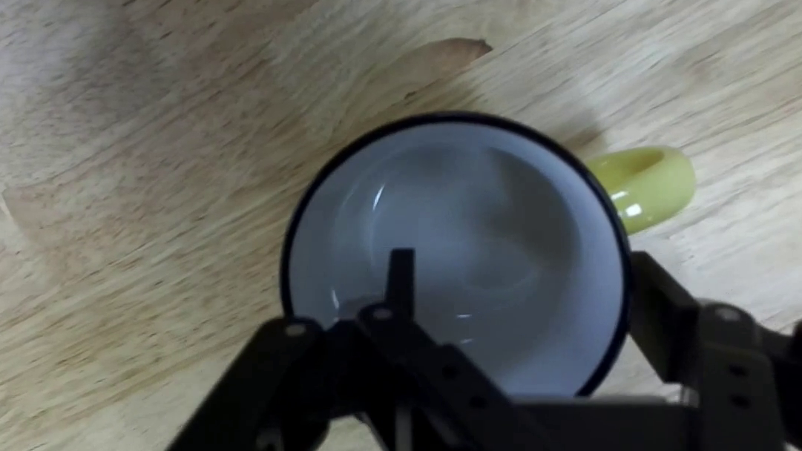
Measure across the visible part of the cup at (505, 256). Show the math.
Real span ≈ 9.0 cm
Edges: (311, 186), (626, 300)
Span in pixels = √((626 - 311)² + (300 - 186)²) = 335 px
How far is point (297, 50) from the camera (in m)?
0.22
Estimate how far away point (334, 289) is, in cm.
18.0
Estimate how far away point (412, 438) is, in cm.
10.4
